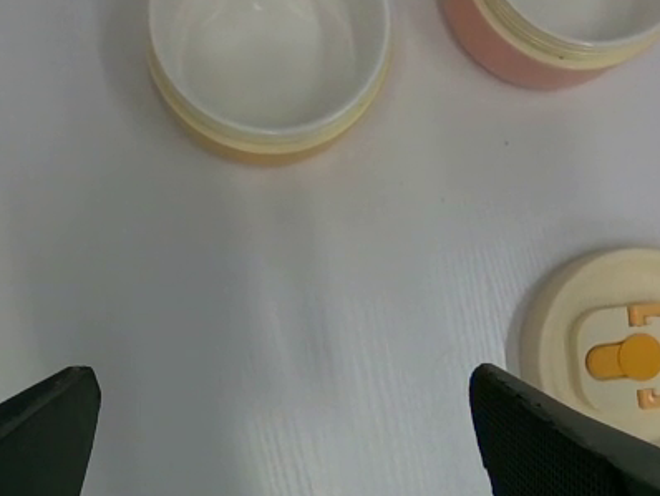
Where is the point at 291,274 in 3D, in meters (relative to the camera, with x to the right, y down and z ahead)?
(-0.021, 0.014, 0.338)

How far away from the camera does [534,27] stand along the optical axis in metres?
0.315

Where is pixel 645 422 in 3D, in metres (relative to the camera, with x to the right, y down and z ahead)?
(0.165, 0.092, 0.347)

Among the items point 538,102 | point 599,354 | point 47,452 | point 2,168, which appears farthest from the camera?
point 538,102

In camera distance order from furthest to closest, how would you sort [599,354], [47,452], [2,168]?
[599,354] → [2,168] → [47,452]

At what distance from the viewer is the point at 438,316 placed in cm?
34.9

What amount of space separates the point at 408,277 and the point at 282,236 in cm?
7.0

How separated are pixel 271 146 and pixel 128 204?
0.084 meters

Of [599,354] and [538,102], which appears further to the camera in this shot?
[538,102]

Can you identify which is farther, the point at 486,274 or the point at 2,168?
the point at 486,274

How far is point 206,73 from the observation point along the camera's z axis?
1.101 ft

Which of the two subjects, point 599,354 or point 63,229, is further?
point 599,354

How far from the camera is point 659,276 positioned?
0.356 meters

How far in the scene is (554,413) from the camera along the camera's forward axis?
111 mm

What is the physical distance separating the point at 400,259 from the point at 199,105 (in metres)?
0.133

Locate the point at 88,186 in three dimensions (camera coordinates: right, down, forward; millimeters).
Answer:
(-124, -32, 326)

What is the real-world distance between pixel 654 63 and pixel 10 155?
0.352m

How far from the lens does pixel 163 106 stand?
337mm

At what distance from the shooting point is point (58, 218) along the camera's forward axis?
0.322 metres

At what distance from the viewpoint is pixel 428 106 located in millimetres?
360

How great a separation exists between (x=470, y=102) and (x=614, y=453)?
0.294 meters

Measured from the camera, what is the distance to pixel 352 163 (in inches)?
13.77

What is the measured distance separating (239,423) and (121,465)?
6.3 centimetres
